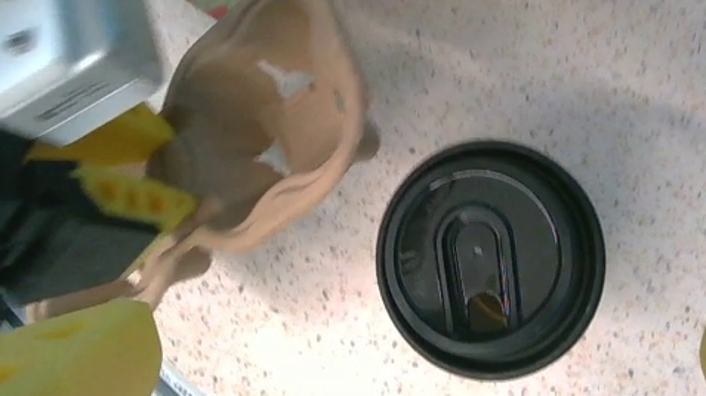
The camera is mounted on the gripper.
(1) Which of left or right would make the claim 'the coffee at [262, 124] isn't on the gripper's ___' a lie, judging by the camera view?
Solution: left
(2) To move the black lid at [490, 260] closer to the middle of the picture, which way would it have to go, left or right?
Solution: left
(3) If this photo were flipped left to right, would the black lid at [490, 260] appear to the left or right of the coffee at [262, 124]?
Solution: left
